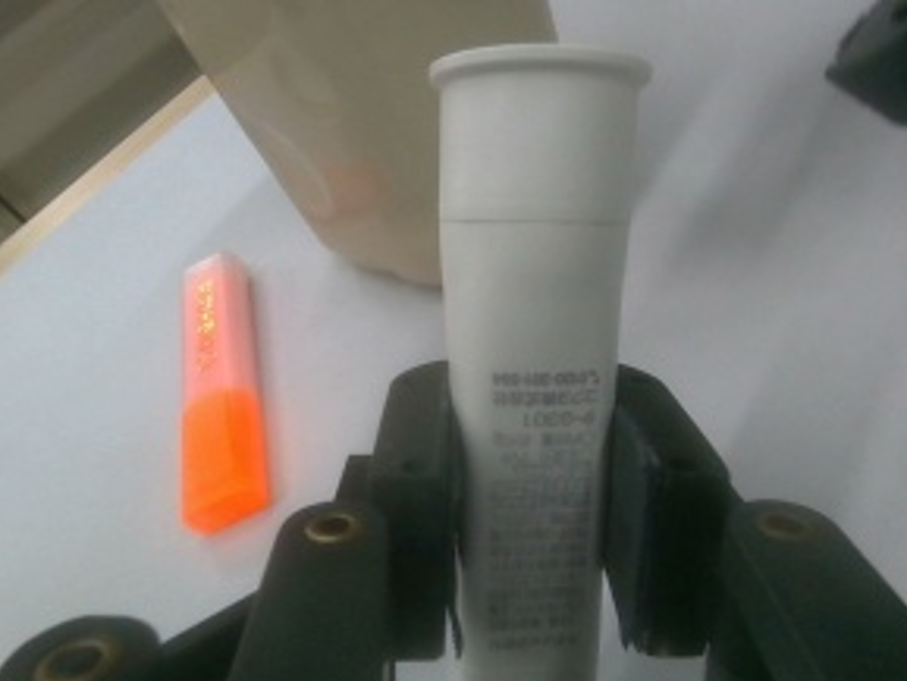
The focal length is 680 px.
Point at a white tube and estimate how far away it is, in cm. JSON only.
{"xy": [535, 98], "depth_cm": 7.7}
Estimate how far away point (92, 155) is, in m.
1.403
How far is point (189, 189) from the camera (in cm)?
33.9
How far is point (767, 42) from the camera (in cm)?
24.7
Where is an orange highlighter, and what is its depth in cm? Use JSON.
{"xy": [227, 478], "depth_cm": 19.1}
